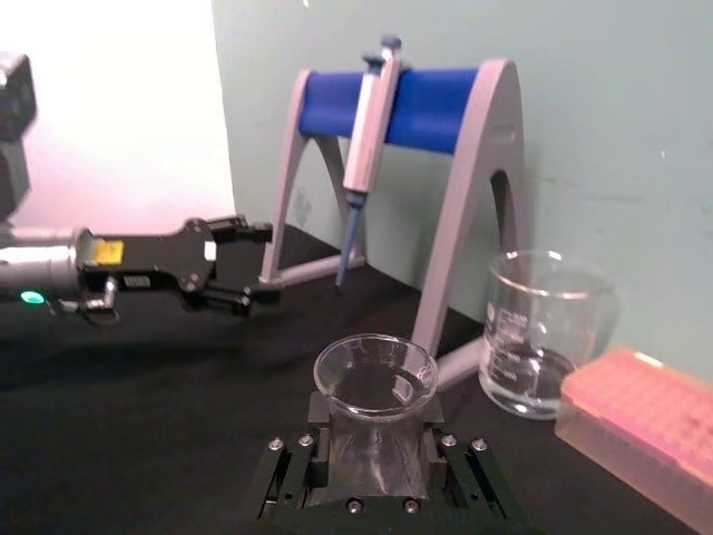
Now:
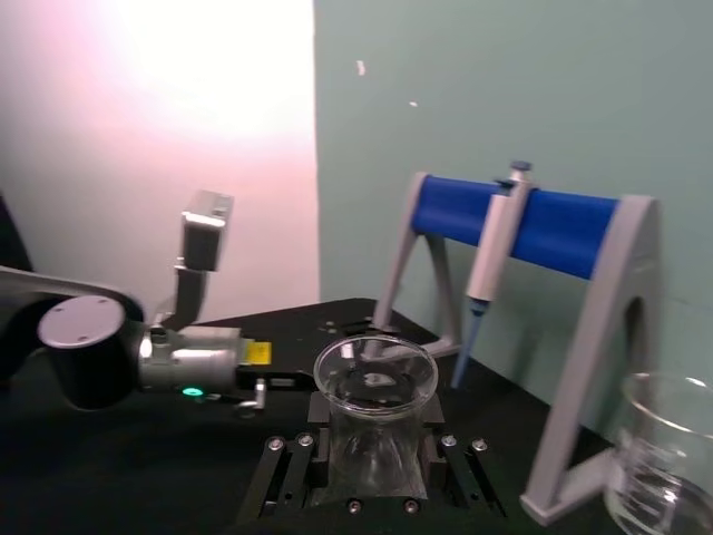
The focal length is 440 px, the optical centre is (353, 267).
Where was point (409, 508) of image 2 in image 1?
on the gripper
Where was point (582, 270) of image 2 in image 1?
[448, 147]
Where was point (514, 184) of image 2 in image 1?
[383, 62]
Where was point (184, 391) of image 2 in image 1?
[23, 297]
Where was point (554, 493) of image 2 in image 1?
hidden
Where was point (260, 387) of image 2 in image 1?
[109, 286]
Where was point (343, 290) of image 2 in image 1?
[258, 217]
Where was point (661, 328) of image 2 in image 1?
[534, 210]
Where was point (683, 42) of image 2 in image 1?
out of view
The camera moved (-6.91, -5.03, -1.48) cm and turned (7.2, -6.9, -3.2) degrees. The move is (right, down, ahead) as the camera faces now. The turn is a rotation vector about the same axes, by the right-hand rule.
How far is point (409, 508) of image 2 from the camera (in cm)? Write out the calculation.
Same point in image 1: it moves with the camera, so can't triangulate
Estimated depth ≈ 10.2 cm
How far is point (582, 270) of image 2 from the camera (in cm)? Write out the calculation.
Same point in image 1: (448, 147)
Lens distortion: small
Without the rotation = (448, 147) rotated by (-7.2, 6.9, 3.2) degrees = (507, 209)
Shift in x = 507 - 582 = -75 px
Pixels from centre = 507 - 353 = 154 px
Depth = (focal length * move right - pixels from centre * move ahead) / shift = (440 * (-6.91) - 154 * (-1.48)) / (-75) = (-3040.4 - (-227.92)) / (-75) = -2812.48 / (-75) = 37.5 cm
